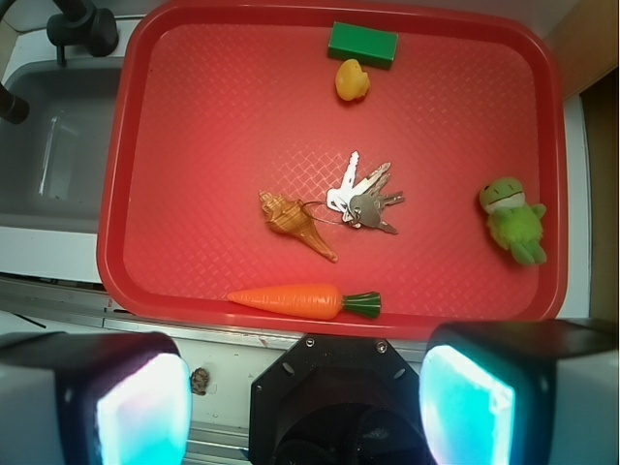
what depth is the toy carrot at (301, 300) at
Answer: In this image, the depth of the toy carrot at (301, 300) is roughly 26.6 cm.
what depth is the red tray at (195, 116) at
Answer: In this image, the depth of the red tray at (195, 116) is roughly 29.9 cm.
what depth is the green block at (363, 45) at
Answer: In this image, the depth of the green block at (363, 45) is roughly 28.5 cm.
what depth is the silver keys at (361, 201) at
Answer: In this image, the depth of the silver keys at (361, 201) is roughly 27.8 cm.
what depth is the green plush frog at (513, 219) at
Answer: In this image, the depth of the green plush frog at (513, 219) is roughly 25.3 cm.
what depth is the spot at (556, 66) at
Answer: In this image, the depth of the spot at (556, 66) is roughly 27.8 cm.
